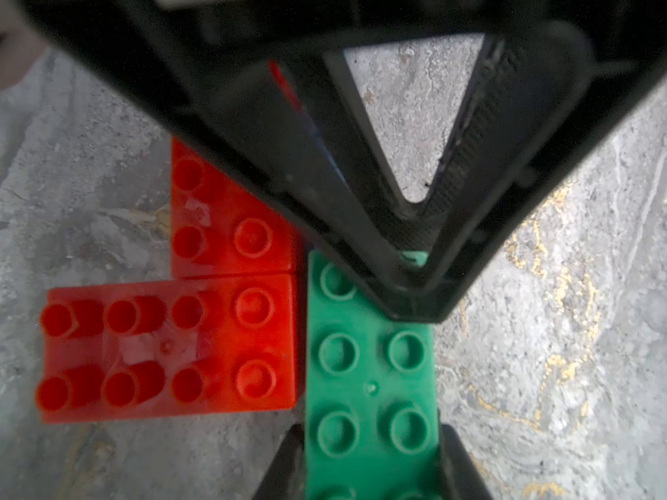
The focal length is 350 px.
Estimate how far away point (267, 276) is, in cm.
8.1
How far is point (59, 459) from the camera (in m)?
0.108
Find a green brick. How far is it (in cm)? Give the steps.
Location: (374, 499)
Opposite edges: (306, 401), (435, 401)
Size in pixels = 435 − 306 = 129 px
True size ≈ 3.0 cm
Depth = focal length × true size ÷ size in pixels = 350 × 3.0 ÷ 129 = 8.1 cm
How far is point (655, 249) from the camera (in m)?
0.119
